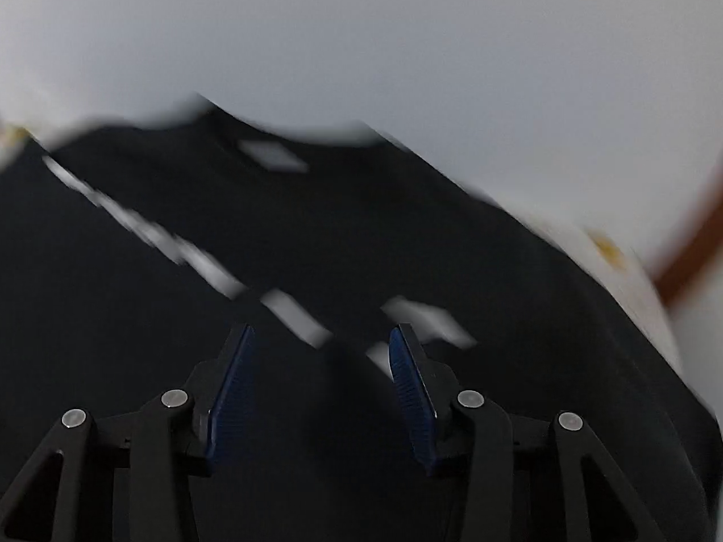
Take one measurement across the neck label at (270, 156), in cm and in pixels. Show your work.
Physical size ≈ 4.6 cm
Opposite edges: (244, 153), (302, 160)
Apparent size = √((302 - 244)² + (160 - 153)²) = 58 px
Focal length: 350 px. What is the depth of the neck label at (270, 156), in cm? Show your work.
Distance = focal length · physical size / apparent size = 350 · 4.6 / 58 = 27.8 cm
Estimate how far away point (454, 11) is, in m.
0.21
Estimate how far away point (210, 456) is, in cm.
6.3
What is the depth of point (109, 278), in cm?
16.8
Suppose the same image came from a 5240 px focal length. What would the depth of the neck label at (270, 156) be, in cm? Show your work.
Distance = focal length · physical size / apparent size = 5240 · 4.6 / 58 = 415.6 cm
